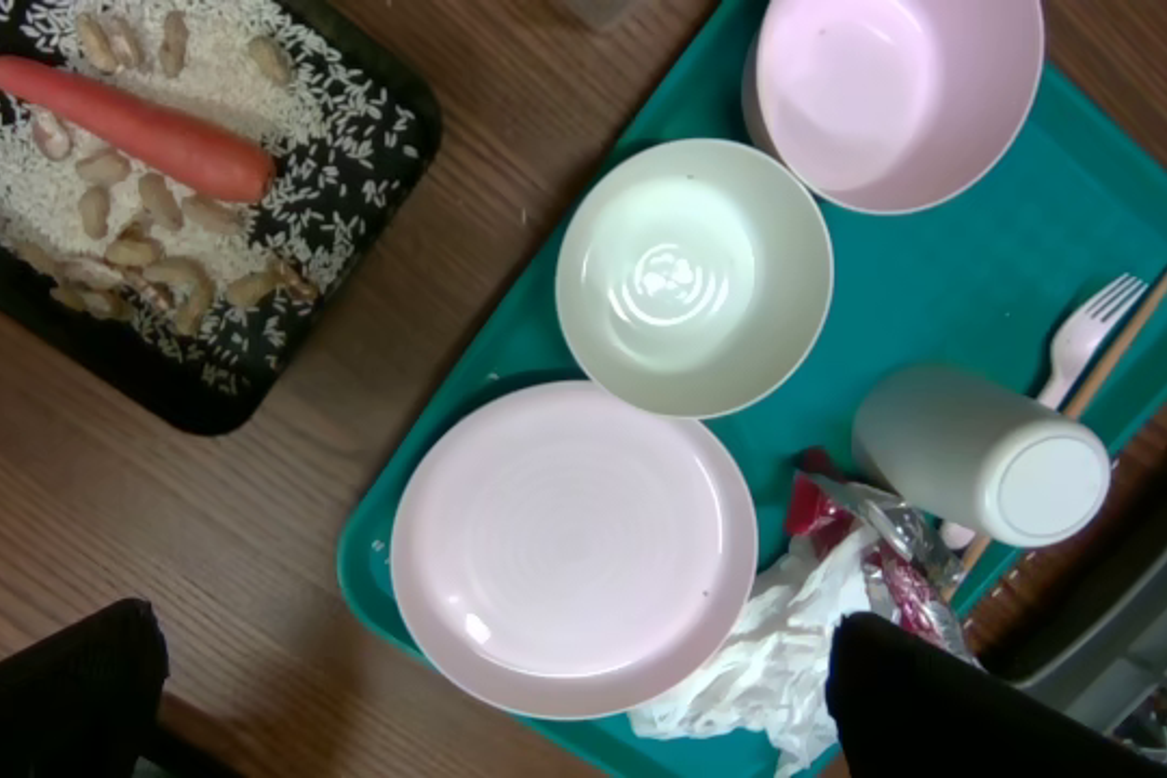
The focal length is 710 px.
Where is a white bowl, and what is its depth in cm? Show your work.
Location: (696, 251)
Opposite edges: (693, 141), (693, 416)
Size in pixels = 416 - 141 = 275 px
Physical size ~ 11.8 cm
Distance = focal length * physical size / size in pixels = 710 * 11.8 / 275 = 30.5 cm
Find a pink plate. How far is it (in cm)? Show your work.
Location: (575, 530)
Opposite edges: (406, 495), (737, 614)
Size in pixels = sqrt((737 - 406)**2 + (614 - 495)**2) = 352 px
Physical size ~ 18.4 cm
Distance = focal length * physical size / size in pixels = 710 * 18.4 / 352 = 37.1 cm
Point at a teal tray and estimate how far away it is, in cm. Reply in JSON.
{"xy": [964, 277], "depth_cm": 34.8}
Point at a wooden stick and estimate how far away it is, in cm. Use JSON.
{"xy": [1098, 374], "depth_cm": 35.7}
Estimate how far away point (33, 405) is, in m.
0.351
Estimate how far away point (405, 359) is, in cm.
35.1
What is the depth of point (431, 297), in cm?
34.5
